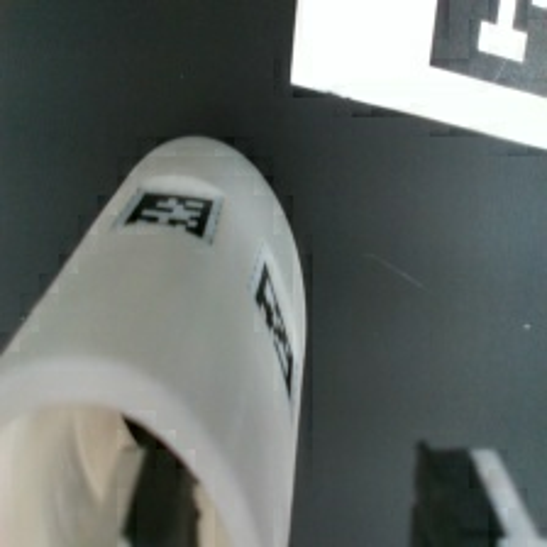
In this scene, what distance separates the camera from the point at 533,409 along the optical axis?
0.558 ft

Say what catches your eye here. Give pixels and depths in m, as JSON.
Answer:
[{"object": "shade", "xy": [184, 343], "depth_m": 0.072}]

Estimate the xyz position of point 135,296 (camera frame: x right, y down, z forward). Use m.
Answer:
(-0.027, 0.003, 0.075)

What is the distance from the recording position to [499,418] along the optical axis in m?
0.171

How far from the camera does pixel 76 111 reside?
151 mm

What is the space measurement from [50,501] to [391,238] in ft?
0.425

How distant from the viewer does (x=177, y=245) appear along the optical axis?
9.0cm

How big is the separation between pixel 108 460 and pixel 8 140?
0.267ft

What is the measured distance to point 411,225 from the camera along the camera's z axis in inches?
6.25

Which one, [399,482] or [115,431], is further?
[399,482]

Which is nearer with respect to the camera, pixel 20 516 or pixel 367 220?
pixel 20 516

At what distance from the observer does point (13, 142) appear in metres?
0.152

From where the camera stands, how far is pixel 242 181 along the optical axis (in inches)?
5.27

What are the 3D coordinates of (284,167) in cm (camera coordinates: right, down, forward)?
(0.3, -2.3, 15.5)

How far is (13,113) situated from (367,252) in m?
0.144

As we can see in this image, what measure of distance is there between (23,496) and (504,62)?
0.178m

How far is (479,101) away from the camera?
0.152 m

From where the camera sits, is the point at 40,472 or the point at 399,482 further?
the point at 399,482
